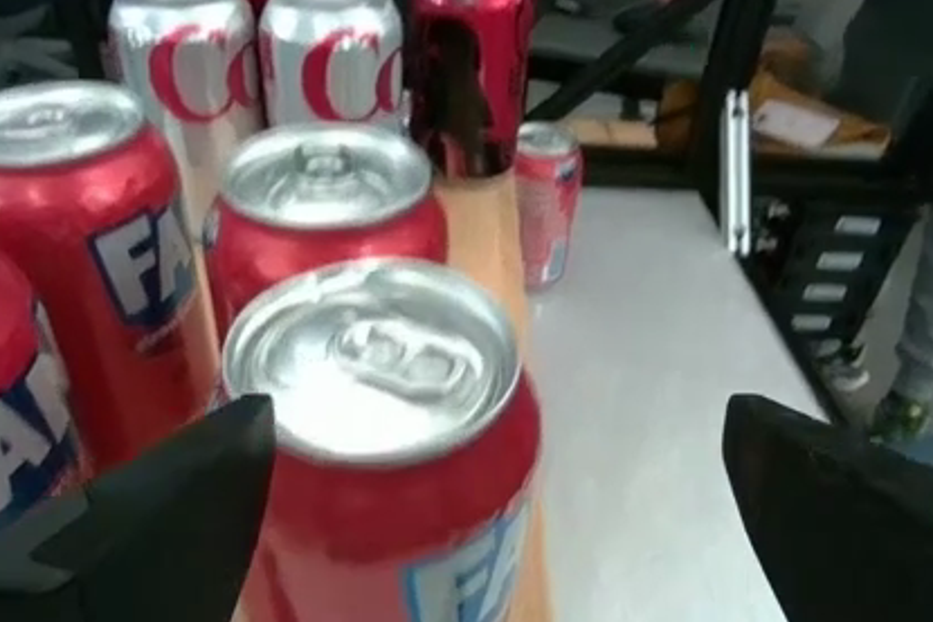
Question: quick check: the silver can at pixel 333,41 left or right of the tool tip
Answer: left

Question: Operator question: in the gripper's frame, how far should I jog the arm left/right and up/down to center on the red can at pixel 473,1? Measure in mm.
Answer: 12 to the right / 71 up

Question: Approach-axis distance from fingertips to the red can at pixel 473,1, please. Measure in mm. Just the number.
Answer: 299

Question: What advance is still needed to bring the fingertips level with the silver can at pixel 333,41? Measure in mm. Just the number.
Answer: 233

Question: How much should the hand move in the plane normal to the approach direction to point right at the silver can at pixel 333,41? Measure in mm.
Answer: 51 to the left / 52 up

